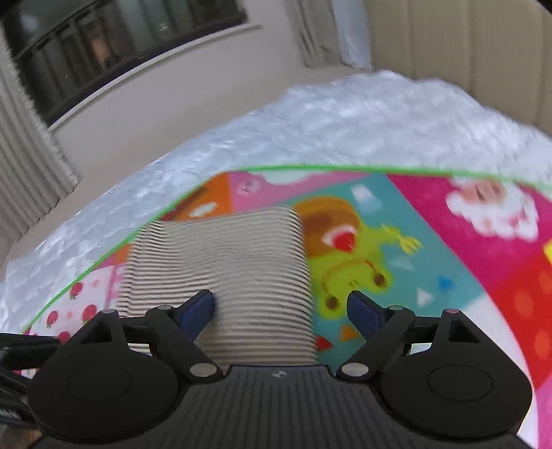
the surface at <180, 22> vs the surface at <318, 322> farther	the surface at <180, 22>
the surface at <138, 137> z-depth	117.1 cm
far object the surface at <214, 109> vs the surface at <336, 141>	the surface at <214, 109>
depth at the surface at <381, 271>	20.8 cm
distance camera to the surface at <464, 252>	18.6 cm
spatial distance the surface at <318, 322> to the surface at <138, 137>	138.6 cm
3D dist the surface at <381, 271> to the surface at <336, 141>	24.8 cm
